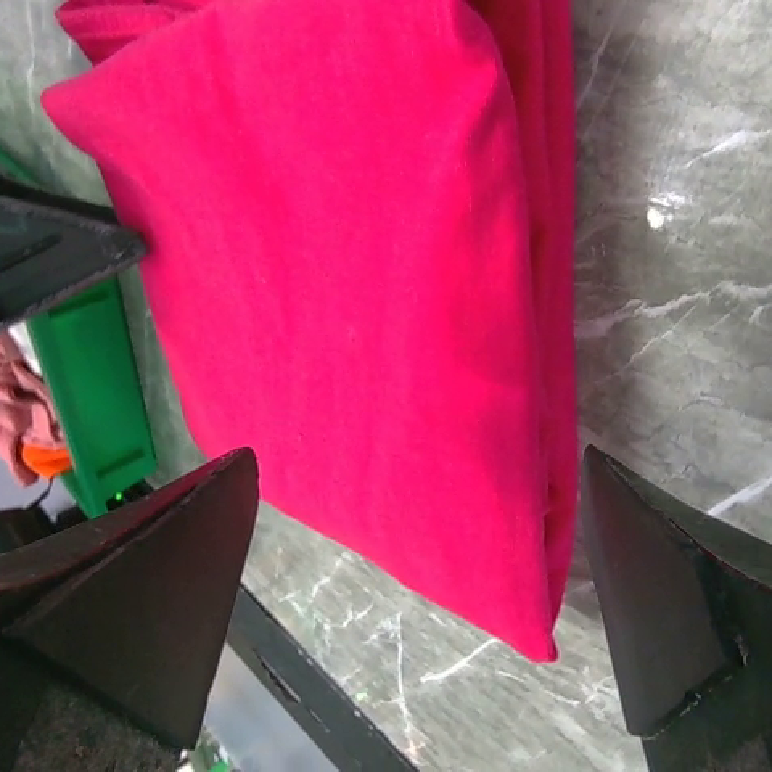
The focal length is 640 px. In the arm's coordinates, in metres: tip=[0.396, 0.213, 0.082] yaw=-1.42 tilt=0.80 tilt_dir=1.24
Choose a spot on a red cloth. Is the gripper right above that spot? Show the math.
Red cloth: pixel (341, 176)
Going straight down, the gripper lands at: (494, 411)
Offset right in the picture ≈ -0.064 m
Offset up in the picture ≈ 0.049 m
Picture right, in the arm's axes = (cos(yaw), sin(yaw)) = (cos(-1.42), sin(-1.42)) = (0.150, -0.989)
Picture up, in the arm's axes = (-sin(yaw), cos(yaw)) = (0.989, 0.150)
Move = offset right * picture right + offset up * picture up = -0.064 * (0.150, -0.989) + 0.049 * (0.989, 0.150) = (0.039, 0.071) m
New position = tip + move = (0.396, 0.213) + (0.039, 0.071) = (0.435, 0.284) m
Length of the move = sqrt(0.039^2 + 0.071^2) = 0.081 m
Lined up (within 0.02 m)? 0.081 >= 0.02, so no
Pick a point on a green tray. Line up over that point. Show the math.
Green tray: pixel (81, 338)
Going straight down, the gripper lands at: (494, 411)
Offset right in the picture ≈ -0.336 m
Offset up in the picture ≈ -0.092 m (measured parallel to the ground, though from here the point appears above the landing spot)
Picture right, in the arm's axes = (cos(yaw), sin(yaw)) = (cos(-1.42), sin(-1.42)) = (0.150, -0.989)
Picture up, in the arm's axes = (-sin(yaw), cos(yaw)) = (0.989, 0.150)
Move = offset right * picture right + offset up * picture up = -0.336 * (0.150, -0.989) + (-0.092) * (0.989, 0.150) = (-0.141, 0.319) m
New position = tip + move = (0.396, 0.213) + (-0.141, 0.319) = (0.255, 0.532) m
Length of the move = sqrt((-0.141)^2 + 0.319^2) = 0.349 m
Lined up to begin with (within 0.02 m)? 0.349 >= 0.02, so no
